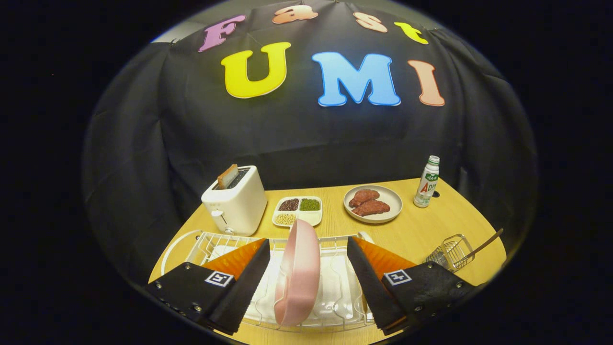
(1) camera to the small bottle seen at [426, 182] distance pls
Use cm. Roughly is fine. Leave out the unit.
Solution: 40
(2) camera to the white toaster seen at [235, 201] distance pls
Use cm. Roughly is fine. Leave out the unit.
Solution: 34
(3) camera to the wooden table seen at [421, 230] distance pls
Use cm. Roughly is fine. Leave out the unit.
Solution: 36
(4) camera to the surface at [317, 187] distance pls
Use cm. Roughly is fine. Leave out the unit.
Solution: 71
(5) camera to the surface at [312, 94] distance pls
Use cm. Roughly is fine. Leave out the unit.
Solution: 53
(6) camera to the surface at [236, 179] distance pls
Use cm. Roughly is fine. Leave out the unit.
Solution: 42
(7) Is the surface at [373, 155] farther from the camera than the surface at [261, 284]?
Solution: Yes
